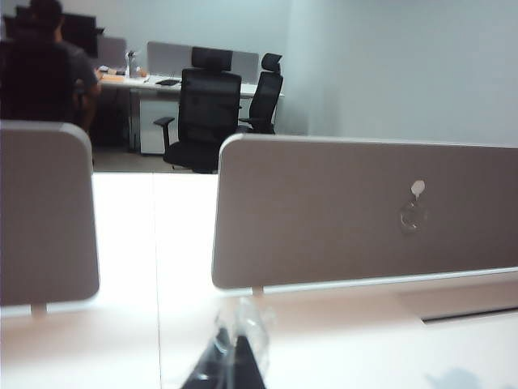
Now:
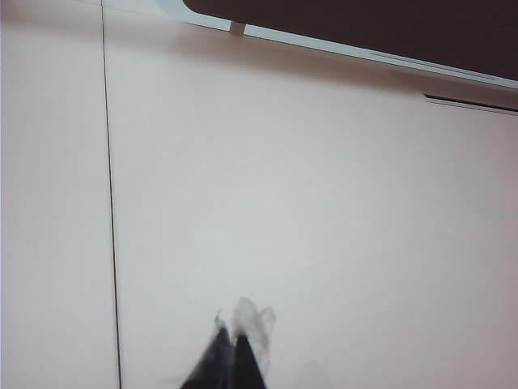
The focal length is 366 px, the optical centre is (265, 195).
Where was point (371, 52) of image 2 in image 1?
[370, 279]
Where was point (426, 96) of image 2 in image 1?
[424, 320]
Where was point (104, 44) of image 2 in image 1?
[159, 354]
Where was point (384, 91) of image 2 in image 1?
[384, 328]
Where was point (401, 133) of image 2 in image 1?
[399, 388]
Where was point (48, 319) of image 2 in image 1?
out of view
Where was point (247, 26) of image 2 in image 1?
[264, 287]
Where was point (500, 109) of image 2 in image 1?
[500, 311]
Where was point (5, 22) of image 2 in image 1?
[91, 353]
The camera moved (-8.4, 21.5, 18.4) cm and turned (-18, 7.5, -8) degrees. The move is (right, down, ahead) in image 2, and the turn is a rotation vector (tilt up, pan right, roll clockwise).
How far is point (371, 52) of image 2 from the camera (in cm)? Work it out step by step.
Same point in image 1: (370, 279)
Lens distortion: small
Corrected for the turn = (370, 279) rotated by (18, -7.5, 8) degrees = (313, 172)
Disparity in y = 172 - 52 = 120 px
Pixels from centre = 172 - 195 = -23 px
Depth = (focal length · move down - pixels from centre · move ahead) / disparity = (366 · 21.5 - (-23) · 18.4) / 120 = (7869 - (-423.2)) / 120 = 8292.2 / 120 = 69.1 cm
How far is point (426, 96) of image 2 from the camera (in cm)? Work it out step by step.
Same point in image 1: (424, 320)
Lens distortion: small
Corrected for the turn = (424, 320) rotated by (18, -7.5, 8) degrees = (353, 213)
Disparity in y = 213 - 96 = 117 px
Pixels from centre = 213 - 195 = 18 px
Depth = (focal length · move down - pixels from centre · move ahead) / disparity = (366 · 21.5 - 18 · 18.4) / 117 = (7869 - 331.2) / 117 = 7537.8 / 117 = 64.4 cm
